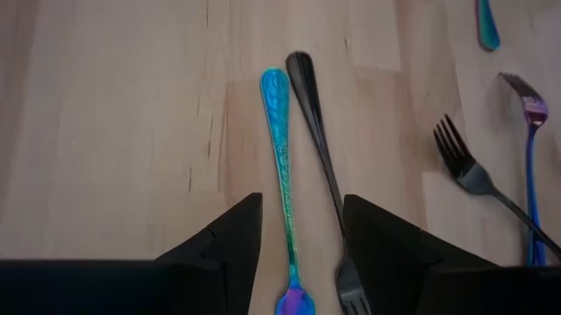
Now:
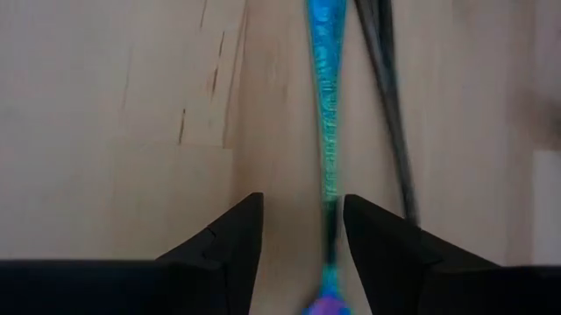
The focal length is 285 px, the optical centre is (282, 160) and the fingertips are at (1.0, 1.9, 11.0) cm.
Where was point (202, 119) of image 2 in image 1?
[203, 173]
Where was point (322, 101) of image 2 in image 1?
[279, 159]
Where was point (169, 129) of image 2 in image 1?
[182, 182]
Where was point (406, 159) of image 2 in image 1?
[338, 193]
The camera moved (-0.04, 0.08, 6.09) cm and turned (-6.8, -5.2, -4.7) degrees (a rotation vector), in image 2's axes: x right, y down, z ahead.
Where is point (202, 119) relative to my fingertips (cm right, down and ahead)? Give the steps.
In image 1: (203, 173)
Lens distortion: small
With the camera's turn undone = (203, 173) rotated by (6.8, 5.2, 4.7) degrees = (231, 134)
Shift in x = 231 - 202 = 29 px
Pixels from centre = 231 - 282 = -51 px
Depth = (focal length * move right - pixels from centre * move ahead) / shift = (285 * (-0.04) - (-51) * 6.09) / 29 = (-11.4 - (-310.59)) / 29 = 299.19 / 29 = 10.3 cm
Right of the camera = (x - centre x) * depth / focal length = (202 - 282) * 10.3 / 285 = -2.9 cm
Down from the camera = (y - centre y) * depth / focal length = (119 - 160) * 10.3 / 285 = -1.5 cm
From the fingertips = (right, down, depth) - fingertips = (-2.9, -1.5, 10.3) - (1.0, 1.9, 11.0) = (-3.9, -3.4, -0.7) cm
Is that point where the fingertips would close? no
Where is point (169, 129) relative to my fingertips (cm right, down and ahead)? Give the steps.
In image 1: (182, 182)
Lens distortion: small
With the camera's turn undone = (182, 182) rotated by (6.8, 5.2, 4.7) degrees = (210, 141)
Shift in x = 210 - 169 = 41 px
Pixels from centre = 210 - 282 = -72 px
Depth = (focal length * move right - pixels from centre * move ahead) / shift = (285 * (-0.04) - (-72) * 6.09) / 41 = (-11.4 - (-438.48)) / 41 = 427.08 / 41 = 10.4 cm
Right of the camera = (x - centre x) * depth / focal length = (169 - 282) * 10.4 / 285 = -4.1 cm
Down from the camera = (y - centre y) * depth / focal length = (129 - 160) * 10.4 / 285 = -1.1 cm
From the fingertips = (right, down, depth) - fingertips = (-4.1, -1.1, 10.4) - (1.0, 1.9, 11.0) = (-5.1, -3.0, -0.6) cm
Is that point where the fingertips would close? no
